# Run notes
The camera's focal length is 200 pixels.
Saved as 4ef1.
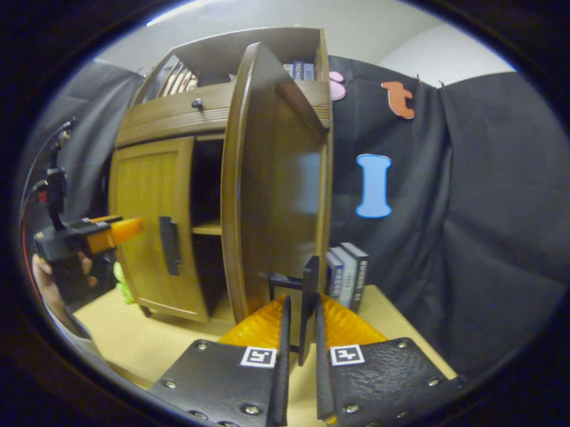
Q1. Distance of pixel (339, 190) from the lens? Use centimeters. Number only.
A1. 77.2

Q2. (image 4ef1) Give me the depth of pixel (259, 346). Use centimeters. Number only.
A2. 7.1

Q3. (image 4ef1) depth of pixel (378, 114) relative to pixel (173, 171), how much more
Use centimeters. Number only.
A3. 33.8

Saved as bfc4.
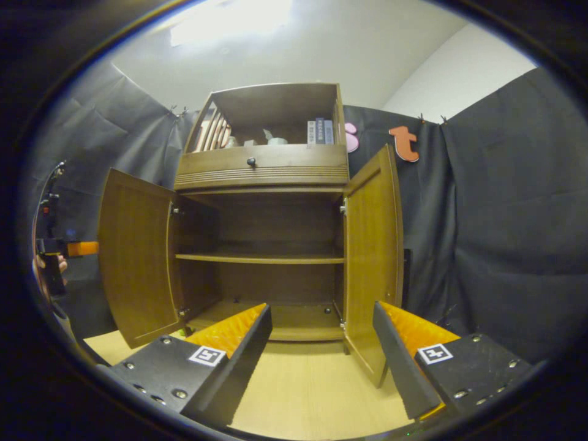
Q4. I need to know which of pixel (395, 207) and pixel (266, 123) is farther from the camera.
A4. pixel (266, 123)

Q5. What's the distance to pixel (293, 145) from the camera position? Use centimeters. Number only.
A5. 55.4

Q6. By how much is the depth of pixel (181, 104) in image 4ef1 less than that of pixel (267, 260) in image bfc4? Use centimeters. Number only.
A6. 21.5

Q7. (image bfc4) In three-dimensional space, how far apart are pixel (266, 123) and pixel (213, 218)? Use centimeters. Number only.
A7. 60.9

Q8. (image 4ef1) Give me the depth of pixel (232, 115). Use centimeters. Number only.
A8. 11.1

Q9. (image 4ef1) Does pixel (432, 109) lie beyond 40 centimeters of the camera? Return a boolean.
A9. True

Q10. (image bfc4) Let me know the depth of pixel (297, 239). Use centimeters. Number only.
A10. 84.7

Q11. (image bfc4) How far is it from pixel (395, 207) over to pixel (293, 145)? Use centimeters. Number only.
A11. 42.1

